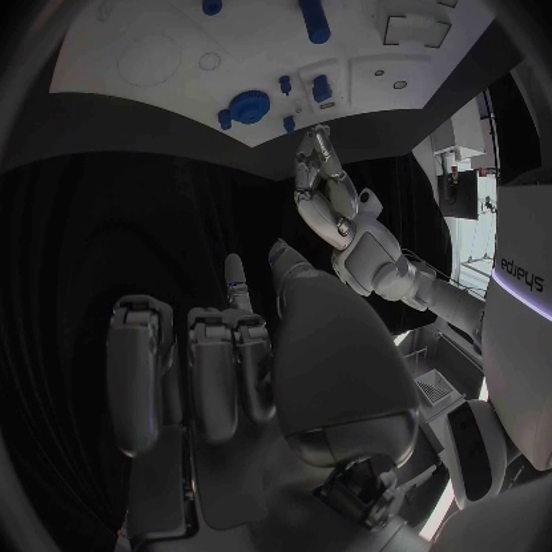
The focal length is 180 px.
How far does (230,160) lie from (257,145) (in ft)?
0.33

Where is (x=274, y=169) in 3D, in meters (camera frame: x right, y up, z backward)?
(-0.006, 0.345, -0.678)

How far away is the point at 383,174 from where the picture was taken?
1116 millimetres

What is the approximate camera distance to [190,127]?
0.24 m

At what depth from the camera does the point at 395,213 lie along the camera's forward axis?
45.77 inches

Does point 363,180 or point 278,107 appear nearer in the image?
point 278,107

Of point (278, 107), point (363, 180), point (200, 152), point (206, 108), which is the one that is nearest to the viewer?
point (206, 108)

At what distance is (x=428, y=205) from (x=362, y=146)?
1.24 meters

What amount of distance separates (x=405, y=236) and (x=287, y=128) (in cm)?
135.6

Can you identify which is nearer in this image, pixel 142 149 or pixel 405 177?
pixel 142 149

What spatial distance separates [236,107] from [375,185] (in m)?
1.25

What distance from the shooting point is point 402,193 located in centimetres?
115.4

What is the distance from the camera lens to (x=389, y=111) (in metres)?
0.26

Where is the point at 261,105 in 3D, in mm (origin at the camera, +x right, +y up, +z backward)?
(-22, 200, -219)

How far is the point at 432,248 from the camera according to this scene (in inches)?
48.18

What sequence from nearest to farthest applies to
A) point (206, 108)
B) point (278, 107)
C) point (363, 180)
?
1. point (206, 108)
2. point (278, 107)
3. point (363, 180)

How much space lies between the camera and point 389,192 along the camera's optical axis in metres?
1.14

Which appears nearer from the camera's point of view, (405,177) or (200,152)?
(200,152)

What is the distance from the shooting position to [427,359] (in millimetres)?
2192

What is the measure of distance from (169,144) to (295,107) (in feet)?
0.75

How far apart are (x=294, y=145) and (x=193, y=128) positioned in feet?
0.98

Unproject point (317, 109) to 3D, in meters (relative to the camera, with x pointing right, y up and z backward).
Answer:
(0.070, 0.234, -0.258)

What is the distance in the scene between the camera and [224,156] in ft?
1.39
